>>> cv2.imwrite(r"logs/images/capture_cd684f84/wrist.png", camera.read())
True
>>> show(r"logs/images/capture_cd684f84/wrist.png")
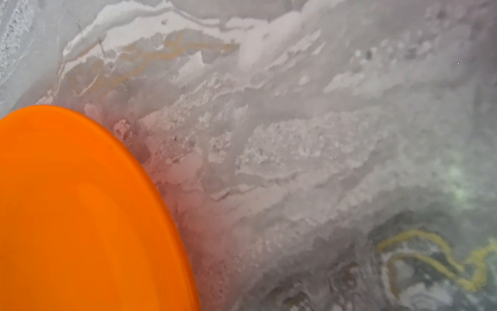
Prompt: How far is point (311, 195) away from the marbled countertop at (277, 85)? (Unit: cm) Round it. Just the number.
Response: 3

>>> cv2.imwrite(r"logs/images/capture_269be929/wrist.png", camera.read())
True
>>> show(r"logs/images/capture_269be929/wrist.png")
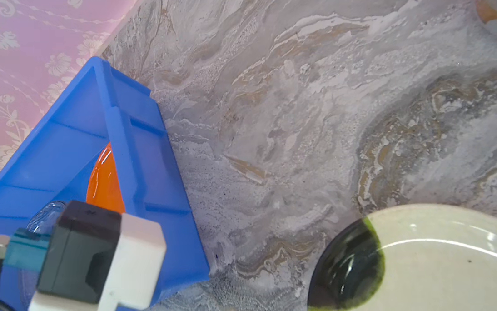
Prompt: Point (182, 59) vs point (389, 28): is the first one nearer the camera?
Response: no

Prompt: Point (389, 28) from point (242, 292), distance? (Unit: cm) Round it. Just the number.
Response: 24

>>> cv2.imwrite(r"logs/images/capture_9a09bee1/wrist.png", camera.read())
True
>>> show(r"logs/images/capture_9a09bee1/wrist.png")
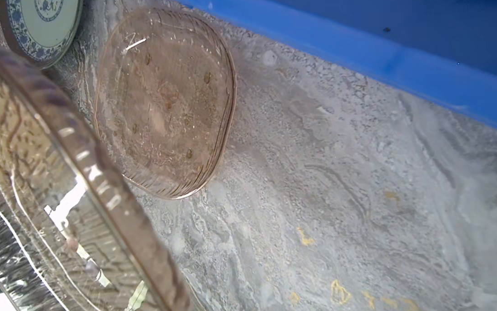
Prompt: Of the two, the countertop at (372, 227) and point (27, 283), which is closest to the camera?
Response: point (27, 283)

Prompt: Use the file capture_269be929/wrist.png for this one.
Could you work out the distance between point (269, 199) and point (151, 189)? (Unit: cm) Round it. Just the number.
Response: 11

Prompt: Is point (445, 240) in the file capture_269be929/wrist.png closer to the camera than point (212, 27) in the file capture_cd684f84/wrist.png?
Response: no

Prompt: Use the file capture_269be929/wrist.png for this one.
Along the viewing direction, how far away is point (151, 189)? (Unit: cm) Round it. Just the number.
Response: 27

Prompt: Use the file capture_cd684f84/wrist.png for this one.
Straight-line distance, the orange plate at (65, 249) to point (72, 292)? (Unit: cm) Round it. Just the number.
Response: 2

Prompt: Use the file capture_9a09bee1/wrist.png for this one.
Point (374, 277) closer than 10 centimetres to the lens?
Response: no

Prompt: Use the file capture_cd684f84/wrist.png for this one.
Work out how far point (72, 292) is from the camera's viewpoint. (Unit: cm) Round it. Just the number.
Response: 12

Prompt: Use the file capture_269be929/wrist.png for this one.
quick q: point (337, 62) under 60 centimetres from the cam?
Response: yes

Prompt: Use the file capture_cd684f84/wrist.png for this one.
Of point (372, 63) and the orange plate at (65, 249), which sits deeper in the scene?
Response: orange plate at (65, 249)

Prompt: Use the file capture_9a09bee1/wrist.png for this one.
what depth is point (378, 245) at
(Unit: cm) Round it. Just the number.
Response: 22

